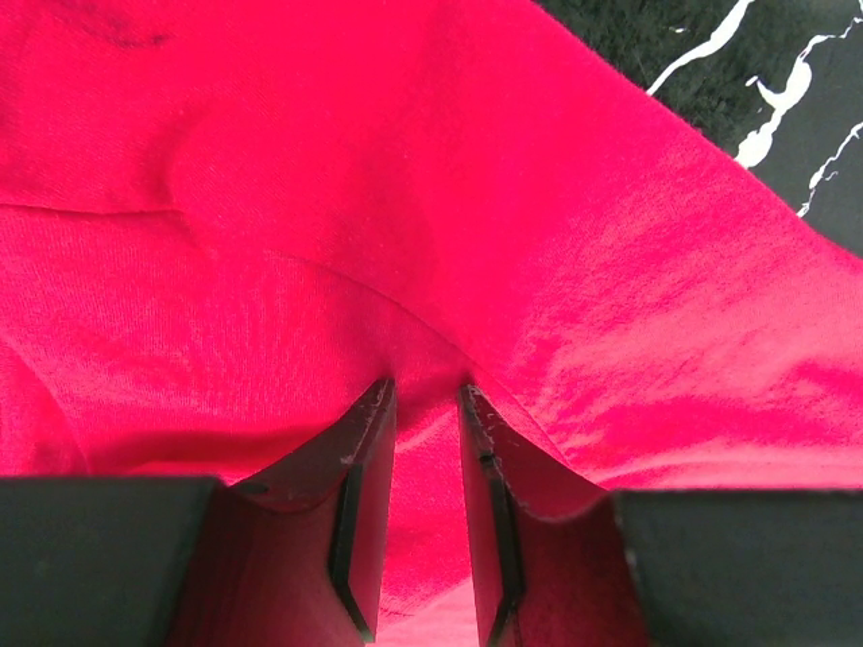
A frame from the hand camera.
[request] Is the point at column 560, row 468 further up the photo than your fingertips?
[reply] no
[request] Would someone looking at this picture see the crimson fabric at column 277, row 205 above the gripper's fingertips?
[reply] yes
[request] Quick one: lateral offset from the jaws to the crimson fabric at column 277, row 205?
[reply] 3.3 cm to the left
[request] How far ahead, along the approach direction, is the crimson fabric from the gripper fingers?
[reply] 1.5 cm
